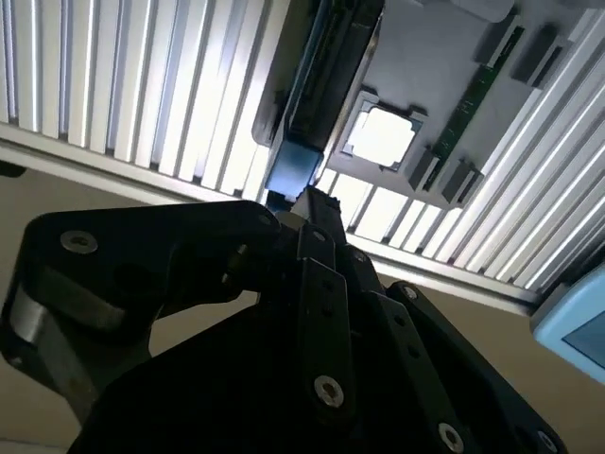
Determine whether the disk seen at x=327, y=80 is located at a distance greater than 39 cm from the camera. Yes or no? No.
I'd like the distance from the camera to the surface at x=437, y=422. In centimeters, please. Maybe 6.5 cm.
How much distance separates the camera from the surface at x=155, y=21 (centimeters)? It's roughly 28.2 cm from the lens.
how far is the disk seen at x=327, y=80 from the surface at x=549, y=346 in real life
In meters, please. 0.421 m
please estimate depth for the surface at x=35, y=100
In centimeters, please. 31.1 cm from the camera.
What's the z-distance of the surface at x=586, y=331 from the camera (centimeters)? I'd estimate 40.7 cm.
